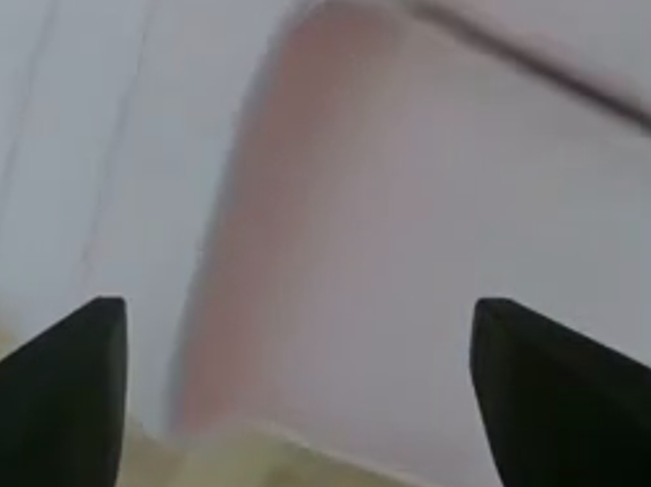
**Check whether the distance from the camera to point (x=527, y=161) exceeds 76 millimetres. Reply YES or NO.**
YES.

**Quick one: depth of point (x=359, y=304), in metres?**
0.193 metres.

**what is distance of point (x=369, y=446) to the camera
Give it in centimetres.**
19.4 centimetres.

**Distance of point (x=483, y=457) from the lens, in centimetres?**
19.2 centimetres.

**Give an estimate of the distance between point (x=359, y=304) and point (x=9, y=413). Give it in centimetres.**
12.7 centimetres.

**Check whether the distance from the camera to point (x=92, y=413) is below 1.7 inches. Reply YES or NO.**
NO.

